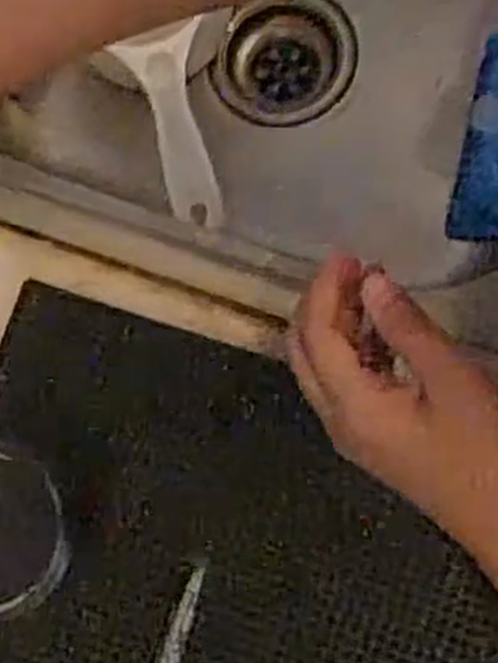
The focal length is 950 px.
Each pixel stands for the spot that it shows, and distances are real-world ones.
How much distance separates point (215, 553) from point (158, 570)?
0.030 metres

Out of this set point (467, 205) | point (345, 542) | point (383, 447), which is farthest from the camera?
point (467, 205)

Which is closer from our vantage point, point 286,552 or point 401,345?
point 401,345

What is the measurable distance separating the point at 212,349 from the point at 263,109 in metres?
0.277

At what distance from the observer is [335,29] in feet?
2.268

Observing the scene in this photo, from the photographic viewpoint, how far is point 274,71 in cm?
73.1

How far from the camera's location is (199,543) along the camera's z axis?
0.472m

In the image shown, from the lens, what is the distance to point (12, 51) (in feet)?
1.379

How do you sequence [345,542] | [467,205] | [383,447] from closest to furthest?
[383,447] → [345,542] → [467,205]

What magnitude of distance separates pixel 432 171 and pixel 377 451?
1.154 ft

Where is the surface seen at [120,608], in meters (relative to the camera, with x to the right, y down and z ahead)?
(-0.064, 0.139, 0.475)

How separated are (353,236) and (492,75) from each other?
14.1cm

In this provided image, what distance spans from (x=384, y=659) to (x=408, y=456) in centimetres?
14.6

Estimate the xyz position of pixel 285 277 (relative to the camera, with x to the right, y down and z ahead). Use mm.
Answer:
(19, -29, 501)

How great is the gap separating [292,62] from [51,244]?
0.299 meters

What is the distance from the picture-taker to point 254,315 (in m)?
0.495

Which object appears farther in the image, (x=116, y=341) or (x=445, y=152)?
(x=445, y=152)

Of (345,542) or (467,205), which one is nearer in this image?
(345,542)

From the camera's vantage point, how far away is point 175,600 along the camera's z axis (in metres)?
0.474

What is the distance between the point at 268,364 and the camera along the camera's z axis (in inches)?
19.18

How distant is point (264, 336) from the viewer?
1.611ft

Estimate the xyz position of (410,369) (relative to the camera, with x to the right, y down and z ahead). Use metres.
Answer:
(0.063, 0.015, 0.381)

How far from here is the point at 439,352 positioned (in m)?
0.383
